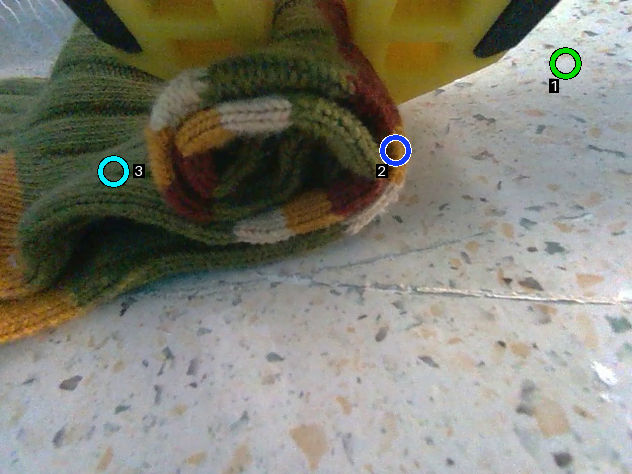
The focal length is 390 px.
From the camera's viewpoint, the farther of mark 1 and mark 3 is mark 1.
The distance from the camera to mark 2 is six centimetres.
